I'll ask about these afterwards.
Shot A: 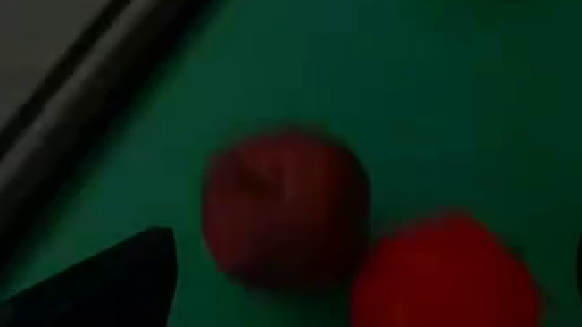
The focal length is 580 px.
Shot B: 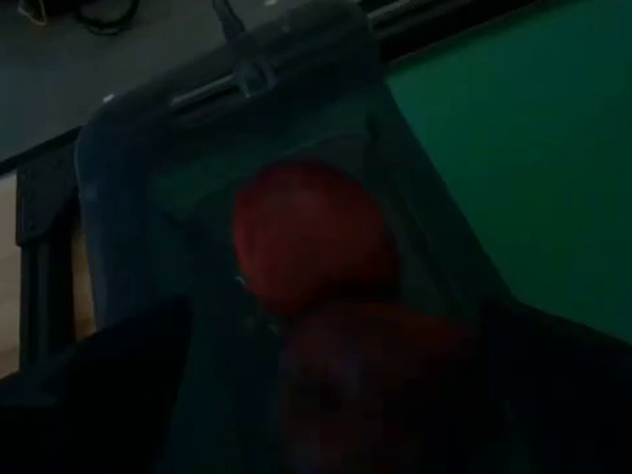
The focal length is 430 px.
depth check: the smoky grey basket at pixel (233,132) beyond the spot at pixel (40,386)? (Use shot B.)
yes

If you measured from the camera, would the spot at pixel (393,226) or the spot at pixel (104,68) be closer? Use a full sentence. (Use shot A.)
Of the spot at pixel (393,226) and the spot at pixel (104,68), the shallower in depth is the spot at pixel (393,226).

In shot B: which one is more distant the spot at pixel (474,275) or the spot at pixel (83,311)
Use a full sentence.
Of the spot at pixel (474,275) and the spot at pixel (83,311), the more distant from the viewpoint is the spot at pixel (83,311).

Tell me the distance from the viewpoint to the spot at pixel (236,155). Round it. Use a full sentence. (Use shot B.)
Seen from the camera, the spot at pixel (236,155) lies at a depth of 25 centimetres.

